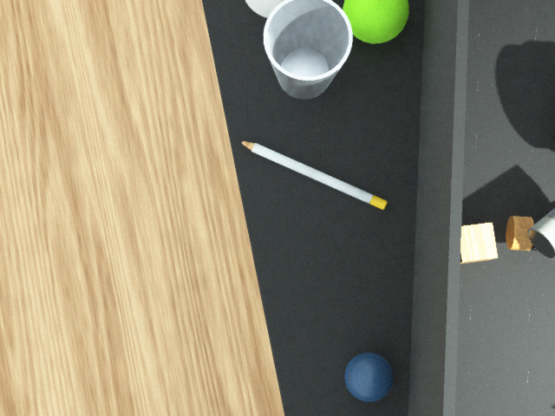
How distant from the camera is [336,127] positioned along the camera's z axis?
0.840m

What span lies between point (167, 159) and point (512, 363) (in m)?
1.020

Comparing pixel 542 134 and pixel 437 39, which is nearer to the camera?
pixel 437 39

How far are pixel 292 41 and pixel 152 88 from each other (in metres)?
0.940

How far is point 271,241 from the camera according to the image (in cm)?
82.7

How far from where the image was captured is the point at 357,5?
0.803m

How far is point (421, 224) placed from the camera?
793 millimetres

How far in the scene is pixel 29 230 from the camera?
1690mm

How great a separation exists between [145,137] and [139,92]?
9.0 centimetres

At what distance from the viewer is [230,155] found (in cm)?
170.8

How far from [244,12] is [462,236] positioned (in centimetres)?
29.6

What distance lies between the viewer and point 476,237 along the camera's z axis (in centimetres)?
79.2

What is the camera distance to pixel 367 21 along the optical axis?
802 millimetres

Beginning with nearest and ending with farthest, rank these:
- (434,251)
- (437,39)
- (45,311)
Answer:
(434,251) < (437,39) < (45,311)

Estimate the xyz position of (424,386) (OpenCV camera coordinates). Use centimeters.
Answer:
(12.0, 14.5, 72.7)

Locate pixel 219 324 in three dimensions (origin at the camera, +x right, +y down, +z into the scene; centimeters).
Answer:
(-10.8, 21.8, 166.7)

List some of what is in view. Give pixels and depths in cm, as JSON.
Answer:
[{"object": "cup", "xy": [307, 45], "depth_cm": 84.0}, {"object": "cube", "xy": [478, 243], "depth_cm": 79.1}]

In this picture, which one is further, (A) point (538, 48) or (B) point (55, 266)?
(B) point (55, 266)
